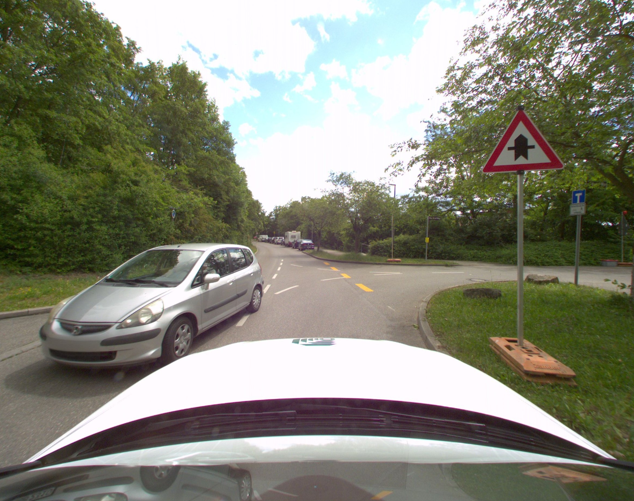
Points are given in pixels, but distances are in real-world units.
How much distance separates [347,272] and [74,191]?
1040cm

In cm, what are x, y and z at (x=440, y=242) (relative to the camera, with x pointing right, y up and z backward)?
(911, 61, -1967)

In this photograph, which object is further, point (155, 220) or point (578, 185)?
point (155, 220)

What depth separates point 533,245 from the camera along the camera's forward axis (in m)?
15.8

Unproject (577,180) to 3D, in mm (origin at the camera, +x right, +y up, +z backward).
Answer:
(7689, 2048, -7899)

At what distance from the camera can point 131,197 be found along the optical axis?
8.69 meters

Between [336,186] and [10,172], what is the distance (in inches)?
614

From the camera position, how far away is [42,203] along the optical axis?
683 cm

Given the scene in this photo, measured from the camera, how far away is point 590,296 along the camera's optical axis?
629cm

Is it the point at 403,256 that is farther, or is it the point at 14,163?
the point at 403,256

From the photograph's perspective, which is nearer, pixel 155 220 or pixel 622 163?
pixel 622 163

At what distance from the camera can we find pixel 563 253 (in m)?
15.7

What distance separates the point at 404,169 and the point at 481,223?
1734 cm

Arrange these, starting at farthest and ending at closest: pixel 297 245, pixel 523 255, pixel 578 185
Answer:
pixel 297 245 > pixel 523 255 > pixel 578 185

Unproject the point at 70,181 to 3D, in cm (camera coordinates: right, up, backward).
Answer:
(-752, 206, -770)

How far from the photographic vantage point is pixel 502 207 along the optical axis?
17.4 meters

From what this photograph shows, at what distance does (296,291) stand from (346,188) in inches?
539

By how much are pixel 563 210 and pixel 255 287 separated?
78.3 ft

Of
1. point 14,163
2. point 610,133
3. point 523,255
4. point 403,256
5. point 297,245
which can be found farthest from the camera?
point 297,245

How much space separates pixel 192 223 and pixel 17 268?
6.97 m

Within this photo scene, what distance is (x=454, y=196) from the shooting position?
8.09 metres

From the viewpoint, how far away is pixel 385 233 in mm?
27918

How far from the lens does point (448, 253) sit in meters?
18.6
